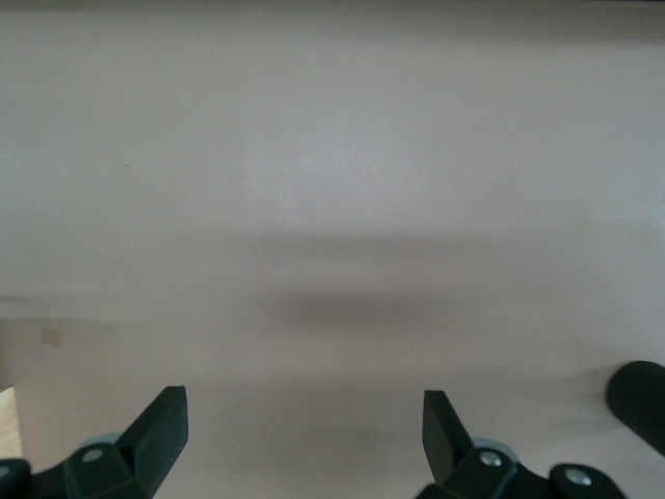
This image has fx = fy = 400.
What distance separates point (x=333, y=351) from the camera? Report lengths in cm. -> Approx. 54.9 cm
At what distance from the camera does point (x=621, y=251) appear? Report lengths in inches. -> Approx. 20.9 in
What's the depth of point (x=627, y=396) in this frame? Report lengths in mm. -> Approx. 518 mm
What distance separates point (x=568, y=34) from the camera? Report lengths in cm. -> Approx. 49.4 cm
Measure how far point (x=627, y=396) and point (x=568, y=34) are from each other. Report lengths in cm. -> Approx. 46.7 cm
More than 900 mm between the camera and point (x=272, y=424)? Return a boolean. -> False
